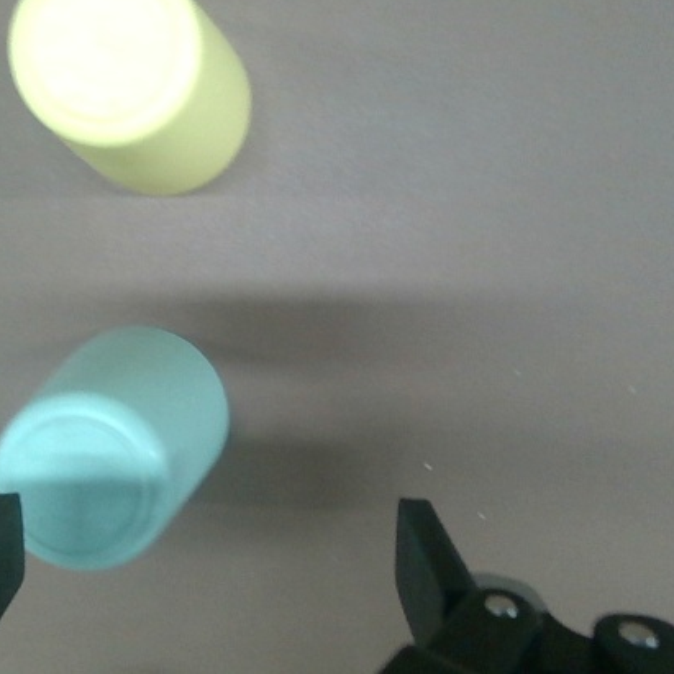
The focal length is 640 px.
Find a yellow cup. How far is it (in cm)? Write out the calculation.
Position in the image: (125, 68)
Edge pixels: (62, 140), (198, 5)
Size in pixels = √((198 − 62)² + (140 − 5)²) = 192 px
Actual size ≈ 5.6 cm
Depth = focal length × actual size / size in pixels = 640 × 5.6 / 192 = 18.7 cm
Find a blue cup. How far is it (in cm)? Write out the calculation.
Position in the image: (117, 440)
Edge pixels: (44, 387), (177, 509)
Size in pixels = √((177 − 44)² + (509 − 387)²) = 180 px
Actual size ≈ 5.7 cm
Depth = focal length × actual size / size in pixels = 640 × 5.7 / 180 = 20.3 cm
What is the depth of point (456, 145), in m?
0.26
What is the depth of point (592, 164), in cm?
25.9
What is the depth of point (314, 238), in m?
0.27
